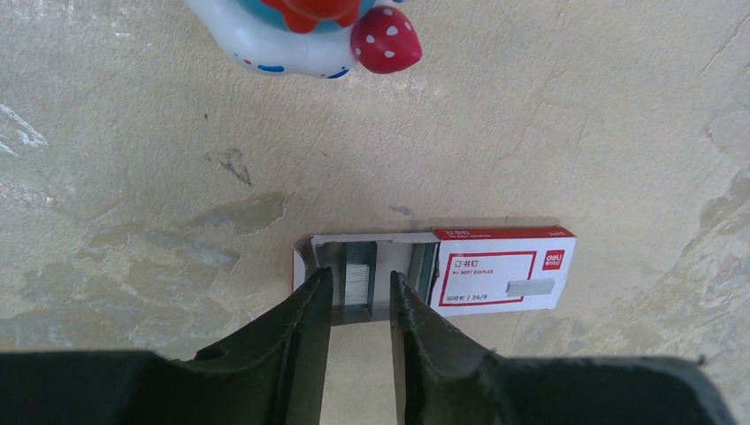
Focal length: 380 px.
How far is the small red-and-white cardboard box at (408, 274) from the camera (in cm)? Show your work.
Actual size ≈ 12.5 cm
Edge pixels: (293, 281), (569, 265)
Size in the image = √((569 − 293)² + (281 − 265)²) = 276 px
Distance = focal length × actual size / size in the image = 380 × 12.5 / 276 = 17.2 cm
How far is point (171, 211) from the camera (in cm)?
13.1
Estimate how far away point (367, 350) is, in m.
0.180
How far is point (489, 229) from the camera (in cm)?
16.8
